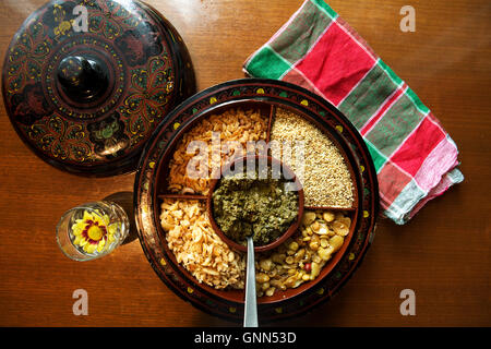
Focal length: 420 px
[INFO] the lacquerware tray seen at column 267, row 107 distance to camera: 54cm
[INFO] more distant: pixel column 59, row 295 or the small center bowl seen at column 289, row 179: pixel column 59, row 295
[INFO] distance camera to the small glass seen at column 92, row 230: 54cm
